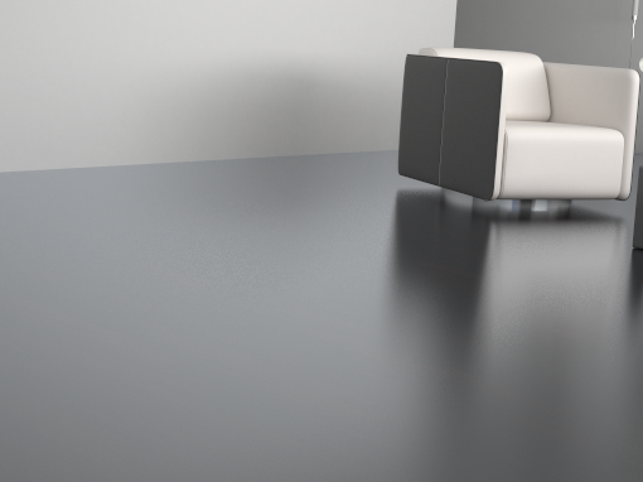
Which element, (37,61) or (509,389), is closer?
(509,389)

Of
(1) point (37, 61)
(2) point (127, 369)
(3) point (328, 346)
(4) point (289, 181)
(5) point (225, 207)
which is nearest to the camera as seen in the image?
(2) point (127, 369)

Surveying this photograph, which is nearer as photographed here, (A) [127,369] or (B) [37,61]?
(A) [127,369]

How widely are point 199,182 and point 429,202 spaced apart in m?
1.08

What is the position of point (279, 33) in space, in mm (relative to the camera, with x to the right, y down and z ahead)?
(-245, -1204, 6359)

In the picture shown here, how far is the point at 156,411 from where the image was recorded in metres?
2.13

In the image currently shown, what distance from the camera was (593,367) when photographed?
2630mm

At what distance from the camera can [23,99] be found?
16.8 ft

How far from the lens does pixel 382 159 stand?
674 centimetres

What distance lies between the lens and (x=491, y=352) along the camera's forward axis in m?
2.69

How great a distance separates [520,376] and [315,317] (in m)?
0.60

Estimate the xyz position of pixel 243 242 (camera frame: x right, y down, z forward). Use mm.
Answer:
(-267, 4, 3829)

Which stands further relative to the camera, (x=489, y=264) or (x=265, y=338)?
(x=489, y=264)

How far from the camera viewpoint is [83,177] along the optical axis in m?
5.14

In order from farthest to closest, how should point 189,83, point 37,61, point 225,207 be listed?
point 189,83 → point 37,61 → point 225,207

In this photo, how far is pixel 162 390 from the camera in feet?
7.39

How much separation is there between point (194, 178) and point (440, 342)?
2.80 metres

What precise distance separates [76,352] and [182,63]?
3.59 metres

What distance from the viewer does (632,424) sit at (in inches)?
88.8

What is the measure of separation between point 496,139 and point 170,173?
1.64m

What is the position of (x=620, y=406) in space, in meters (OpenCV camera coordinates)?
(0.62, 0.34, 2.36)

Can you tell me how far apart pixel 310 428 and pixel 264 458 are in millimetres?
181

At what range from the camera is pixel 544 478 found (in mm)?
1947
